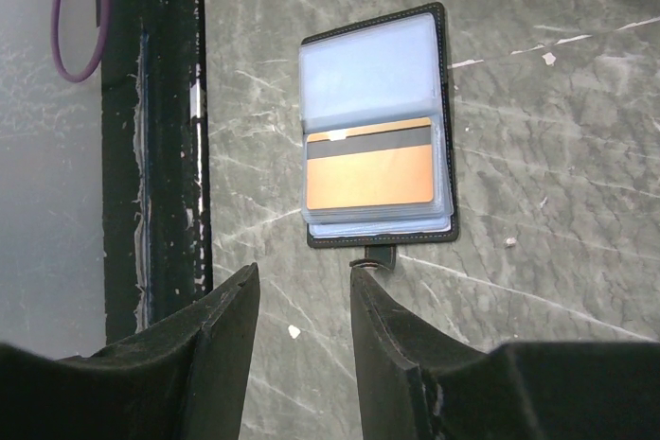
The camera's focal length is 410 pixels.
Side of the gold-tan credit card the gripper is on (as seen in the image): left
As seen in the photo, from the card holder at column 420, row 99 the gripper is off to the left.
